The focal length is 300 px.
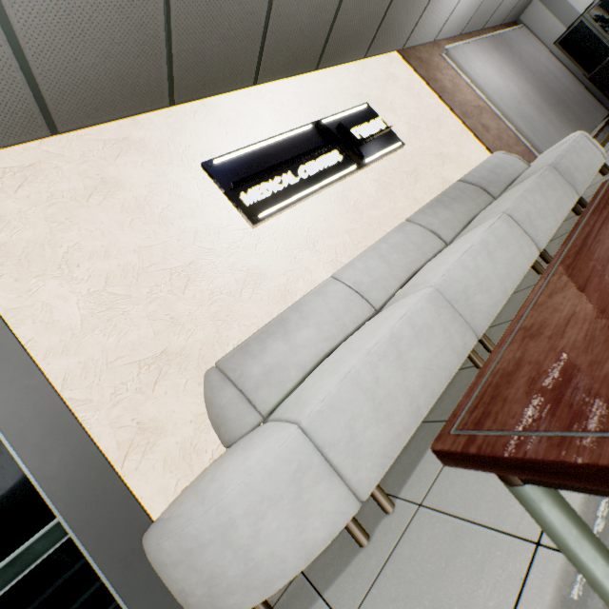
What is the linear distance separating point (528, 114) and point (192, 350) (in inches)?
260

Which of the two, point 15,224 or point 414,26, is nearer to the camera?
point 15,224

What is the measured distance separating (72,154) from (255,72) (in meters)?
2.00

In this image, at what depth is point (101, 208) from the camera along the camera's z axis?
231 centimetres

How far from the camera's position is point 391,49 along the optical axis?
4586 mm

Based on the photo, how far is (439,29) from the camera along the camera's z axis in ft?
16.6

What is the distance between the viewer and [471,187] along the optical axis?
3.64 m

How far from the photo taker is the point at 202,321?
89.0 inches

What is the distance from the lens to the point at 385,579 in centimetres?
111

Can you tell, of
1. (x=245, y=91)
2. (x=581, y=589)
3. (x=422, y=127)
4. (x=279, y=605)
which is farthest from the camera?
(x=422, y=127)

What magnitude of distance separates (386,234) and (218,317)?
5.98 feet

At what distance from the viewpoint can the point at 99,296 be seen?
2.09 m

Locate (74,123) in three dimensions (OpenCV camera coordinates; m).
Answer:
(-1.81, -1.43, 2.39)

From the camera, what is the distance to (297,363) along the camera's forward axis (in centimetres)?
208

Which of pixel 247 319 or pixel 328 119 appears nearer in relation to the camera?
pixel 247 319

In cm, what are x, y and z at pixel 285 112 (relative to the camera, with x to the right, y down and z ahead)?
(-21, -213, 338)

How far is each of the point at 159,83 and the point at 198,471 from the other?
3.07 m

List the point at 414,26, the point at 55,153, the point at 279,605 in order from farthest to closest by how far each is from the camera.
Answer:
the point at 414,26 > the point at 55,153 > the point at 279,605

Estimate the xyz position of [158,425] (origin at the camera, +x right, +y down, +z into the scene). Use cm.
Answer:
(-93, 77, 194)

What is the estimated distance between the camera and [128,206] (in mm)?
2389

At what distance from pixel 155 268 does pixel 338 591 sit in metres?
2.17

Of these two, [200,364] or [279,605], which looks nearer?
[279,605]

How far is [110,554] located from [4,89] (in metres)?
2.87
